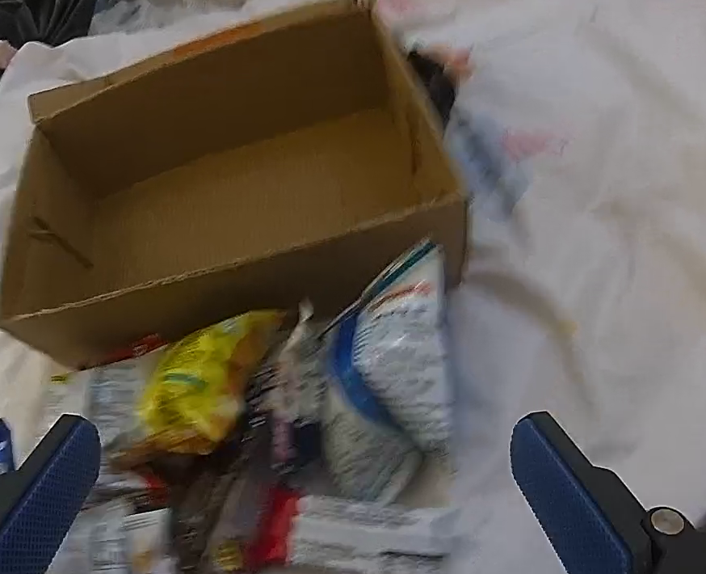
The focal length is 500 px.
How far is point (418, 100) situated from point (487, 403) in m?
0.17

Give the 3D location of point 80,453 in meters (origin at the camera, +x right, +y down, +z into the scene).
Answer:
(-0.058, 0.037, 0.092)

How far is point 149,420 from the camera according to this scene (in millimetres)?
215

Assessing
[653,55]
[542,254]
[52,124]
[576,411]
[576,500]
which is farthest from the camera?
[653,55]

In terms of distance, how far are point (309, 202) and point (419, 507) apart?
0.744 ft

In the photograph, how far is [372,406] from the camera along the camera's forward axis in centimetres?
20.5

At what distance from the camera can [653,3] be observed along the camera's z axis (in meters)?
0.46

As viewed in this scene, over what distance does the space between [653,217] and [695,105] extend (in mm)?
123

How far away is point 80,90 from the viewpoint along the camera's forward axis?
0.40m

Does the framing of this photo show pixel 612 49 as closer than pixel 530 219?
No

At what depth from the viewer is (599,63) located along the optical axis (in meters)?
0.37

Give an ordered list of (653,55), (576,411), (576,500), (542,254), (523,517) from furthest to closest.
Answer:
(653,55), (542,254), (576,411), (523,517), (576,500)

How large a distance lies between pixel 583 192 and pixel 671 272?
8.8 centimetres

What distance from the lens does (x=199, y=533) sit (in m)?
0.21

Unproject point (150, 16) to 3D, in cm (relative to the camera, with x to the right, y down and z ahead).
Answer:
(-40.0, -55.1, 84.2)

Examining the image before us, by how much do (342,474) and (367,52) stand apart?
0.28 m

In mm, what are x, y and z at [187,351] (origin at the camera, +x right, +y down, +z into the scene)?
(-79, 31, 229)

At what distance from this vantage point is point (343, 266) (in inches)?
9.66

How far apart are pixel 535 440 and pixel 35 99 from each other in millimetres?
417

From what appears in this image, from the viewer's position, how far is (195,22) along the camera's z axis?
80.1cm

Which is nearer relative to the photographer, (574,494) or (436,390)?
(574,494)

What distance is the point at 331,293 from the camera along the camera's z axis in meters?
0.26

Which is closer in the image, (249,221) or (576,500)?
(576,500)
